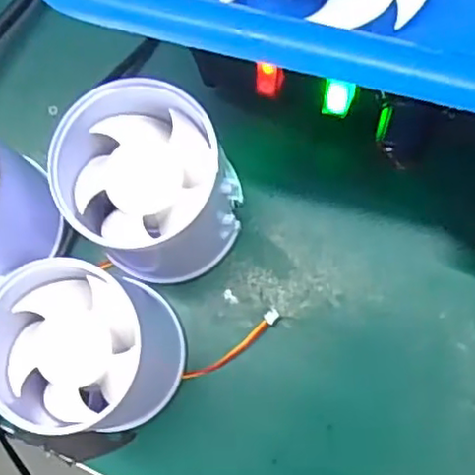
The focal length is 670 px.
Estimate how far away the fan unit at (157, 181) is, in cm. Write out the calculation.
Edges: (146, 77), (146, 283)
Physical size ≈ 6.8 cm
Size in pixels = 283 − 77 = 206 px
Distance from the camera = focal length × physical size ÷ size in pixels = 670 × 6.8 ÷ 206 = 22.1 cm
